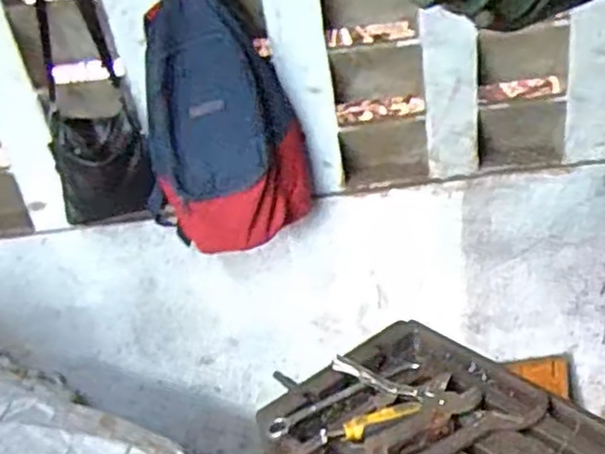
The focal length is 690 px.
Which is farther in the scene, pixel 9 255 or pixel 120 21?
pixel 9 255

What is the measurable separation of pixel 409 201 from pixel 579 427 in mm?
953

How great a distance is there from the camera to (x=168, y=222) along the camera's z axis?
1.650m

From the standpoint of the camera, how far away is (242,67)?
142.3 cm

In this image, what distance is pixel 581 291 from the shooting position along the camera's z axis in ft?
5.672

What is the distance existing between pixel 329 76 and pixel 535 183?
538mm

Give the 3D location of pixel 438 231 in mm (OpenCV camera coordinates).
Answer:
(332, 15, 1663)

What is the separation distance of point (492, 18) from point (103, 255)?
145.4 centimetres

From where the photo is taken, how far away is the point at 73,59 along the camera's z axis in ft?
5.261

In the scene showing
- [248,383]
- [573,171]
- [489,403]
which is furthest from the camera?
[248,383]

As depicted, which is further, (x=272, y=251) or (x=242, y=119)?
(x=272, y=251)

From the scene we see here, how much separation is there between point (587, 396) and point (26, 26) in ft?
5.433

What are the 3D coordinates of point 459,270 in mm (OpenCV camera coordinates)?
(393, 112, 1695)

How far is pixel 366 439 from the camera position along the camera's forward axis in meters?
0.742

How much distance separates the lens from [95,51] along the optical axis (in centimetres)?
164.9

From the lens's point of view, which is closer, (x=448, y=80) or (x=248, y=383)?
(x=448, y=80)

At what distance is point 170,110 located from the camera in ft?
4.687

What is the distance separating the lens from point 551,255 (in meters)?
1.694

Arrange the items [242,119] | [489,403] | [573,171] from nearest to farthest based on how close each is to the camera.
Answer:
1. [489,403]
2. [242,119]
3. [573,171]

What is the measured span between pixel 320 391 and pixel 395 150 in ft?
2.818

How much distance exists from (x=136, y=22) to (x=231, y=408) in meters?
1.036

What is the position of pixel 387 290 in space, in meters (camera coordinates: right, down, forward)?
(0.221, 0.165, 1.760)

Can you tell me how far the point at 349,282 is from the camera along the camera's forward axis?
175.4cm
